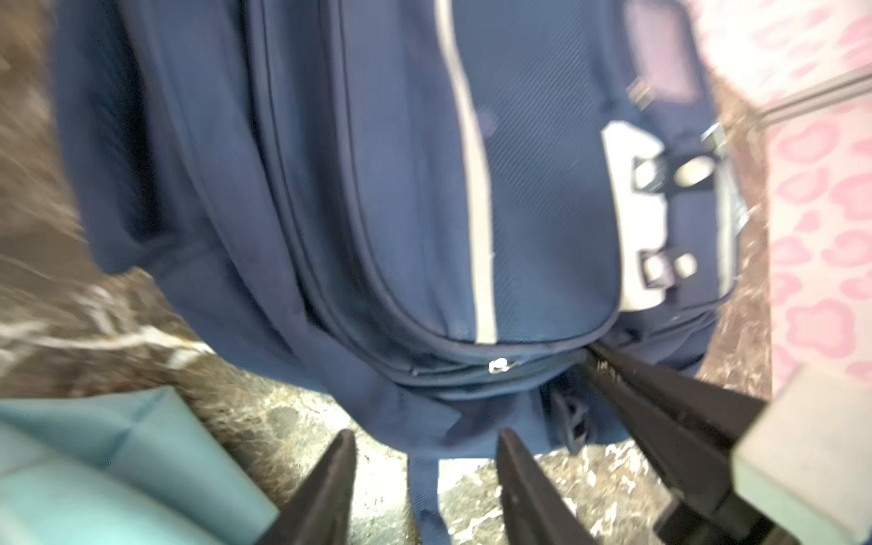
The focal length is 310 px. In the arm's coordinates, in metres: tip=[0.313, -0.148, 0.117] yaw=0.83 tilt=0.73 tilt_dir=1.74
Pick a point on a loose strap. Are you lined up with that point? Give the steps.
Loose strap: at (425, 491)
Spot straight below the gripper: (410, 430)
Error right in the picture ≈ 0.057 m
Error up in the picture ≈ -0.079 m
Picture right, in the arm's axes = (cos(yaw), sin(yaw)) = (cos(0.83), sin(0.83)) = (0.675, 0.738)
Picture up, in the arm's axes = (-sin(yaw), cos(yaw)) = (-0.738, 0.675)
Move = error right × picture right + error up × picture up = 0.057 × (0.675, 0.738) + (-0.079) × (-0.738, 0.675) = (0.097, -0.011) m
Goal = tip + move = (0.313, -0.148) + (0.097, -0.011) = (0.410, -0.159) m
Length of the move = √(0.097² + (-0.011)²) = 0.098 m
Lined up (within 0.02 m)? 0.098 ≥ 0.02, so no
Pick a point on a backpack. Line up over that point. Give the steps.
Backpack: at (425, 189)
Spot straight below the gripper: (410, 430)
Error right in the picture ≈ 0.008 m
Error up in the picture ≈ 0.083 m
Picture right, in the arm's axes = (cos(yaw), sin(yaw)) = (cos(0.83), sin(0.83)) = (0.675, 0.738)
Picture up, in the arm's axes = (-sin(yaw), cos(yaw)) = (-0.738, 0.675)
Move = error right × picture right + error up × picture up = 0.008 × (0.675, 0.738) + 0.083 × (-0.738, 0.675) = (-0.056, 0.062) m
Goal = tip + move = (0.313, -0.148) + (-0.056, 0.062) = (0.257, -0.086) m
Length of the move = √((-0.056)² + 0.062²) = 0.084 m
Lined up before the move (within 0.02 m)? 0.084 ≥ 0.02, so no
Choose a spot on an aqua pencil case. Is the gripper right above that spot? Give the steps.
Aqua pencil case: at (119, 453)
Spot straight below the gripper: (410, 430)
Error right in the picture ≈ -0.094 m
Error up in the picture ≈ -0.014 m
Picture right, in the arm's axes = (cos(yaw), sin(yaw)) = (cos(0.83), sin(0.83)) = (0.675, 0.738)
Picture up, in the arm's axes = (-sin(yaw), cos(yaw)) = (-0.738, 0.675)
Move = error right × picture right + error up × picture up = -0.094 × (0.675, 0.738) + (-0.014) × (-0.738, 0.675) = (-0.053, -0.079) m
Goal = tip + move = (0.313, -0.148) + (-0.053, -0.079) = (0.260, -0.227) m
Length of the move = √((-0.053)² + (-0.079)²) = 0.095 m
Lined up (within 0.02 m)? 0.095 ≥ 0.02, so no
